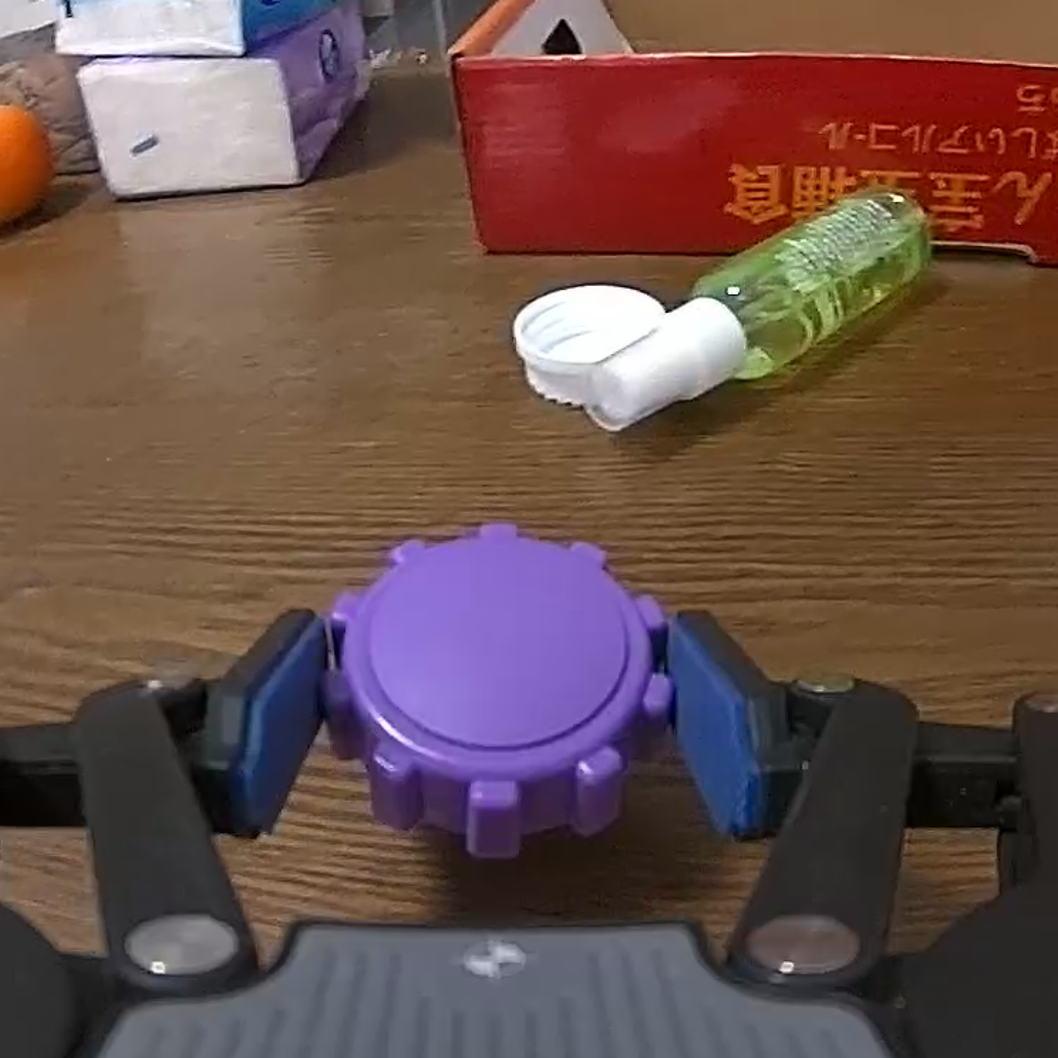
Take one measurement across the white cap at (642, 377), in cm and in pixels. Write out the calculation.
Actual size ≈ 4.5 cm
Edges: (588, 409), (739, 322)
Size in pixels = √((739 − 588)² + (409 − 322)²) = 174 px
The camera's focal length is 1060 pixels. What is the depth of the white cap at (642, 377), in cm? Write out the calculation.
Distance = focal length × actual size / size in pixels = 1060 × 4.5 / 174 = 27.4 cm
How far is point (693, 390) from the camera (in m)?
0.267
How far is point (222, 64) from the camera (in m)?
0.428
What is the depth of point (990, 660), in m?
0.195
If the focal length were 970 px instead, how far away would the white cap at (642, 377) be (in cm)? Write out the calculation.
Distance = focal length × actual size / size in pixels = 970 × 4.5 / 174 = 25.1 cm
